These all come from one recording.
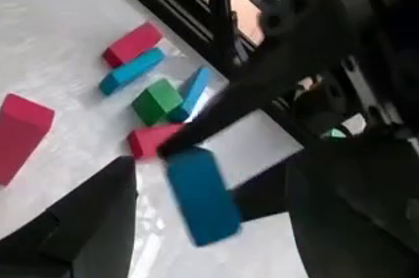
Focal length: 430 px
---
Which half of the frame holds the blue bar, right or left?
Left

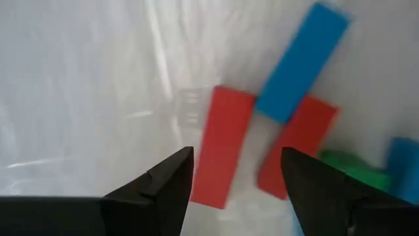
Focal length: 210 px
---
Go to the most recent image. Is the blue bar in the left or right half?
Right

